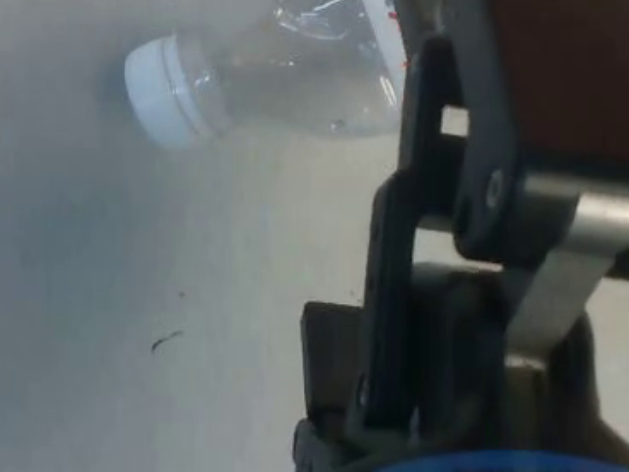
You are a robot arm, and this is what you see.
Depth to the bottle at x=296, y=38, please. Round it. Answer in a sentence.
I'd estimate 0.28m.
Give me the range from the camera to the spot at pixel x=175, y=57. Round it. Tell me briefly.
0.30m from the camera.
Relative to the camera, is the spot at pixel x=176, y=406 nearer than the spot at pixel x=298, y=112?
no
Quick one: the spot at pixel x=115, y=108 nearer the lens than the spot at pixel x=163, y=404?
yes
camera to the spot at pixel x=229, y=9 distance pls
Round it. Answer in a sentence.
It's roughly 0.33m from the lens.
